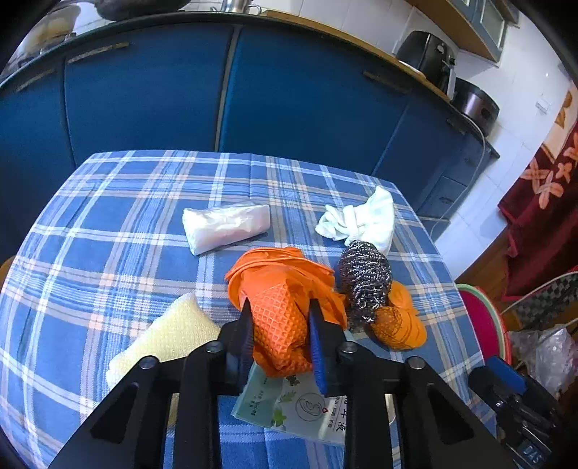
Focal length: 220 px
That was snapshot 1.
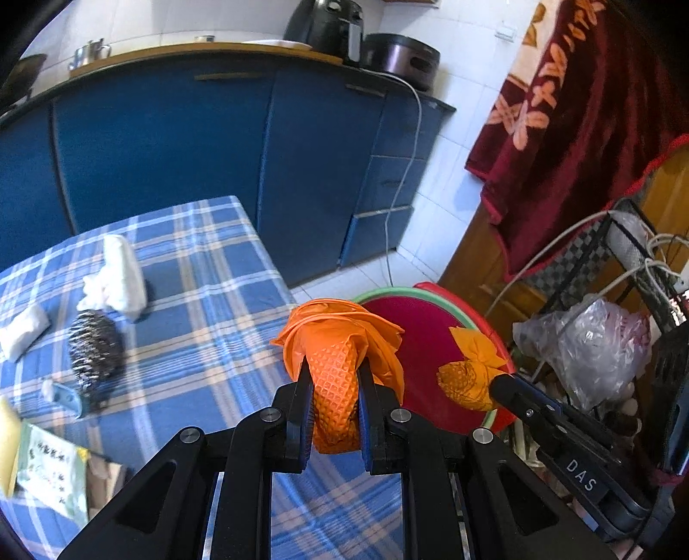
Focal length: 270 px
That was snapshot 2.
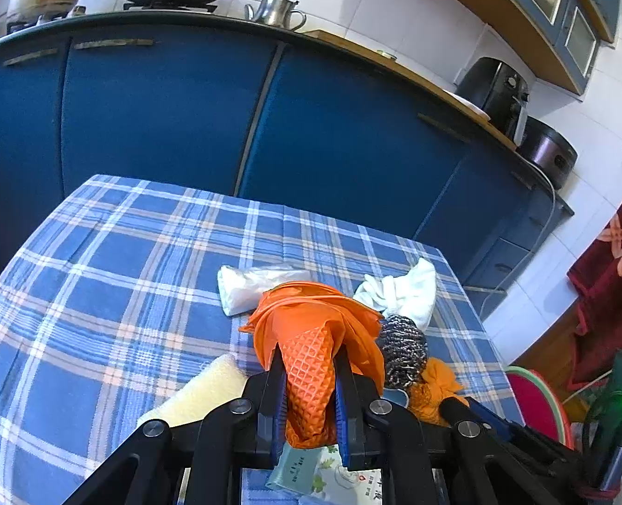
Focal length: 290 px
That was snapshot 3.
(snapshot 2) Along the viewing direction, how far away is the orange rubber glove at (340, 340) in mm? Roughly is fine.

114 mm

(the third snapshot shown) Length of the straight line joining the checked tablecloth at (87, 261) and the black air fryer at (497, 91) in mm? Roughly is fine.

1052 mm

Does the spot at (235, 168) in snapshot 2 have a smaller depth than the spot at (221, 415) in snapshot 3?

no

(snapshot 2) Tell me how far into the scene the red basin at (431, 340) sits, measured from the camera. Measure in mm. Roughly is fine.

410 mm

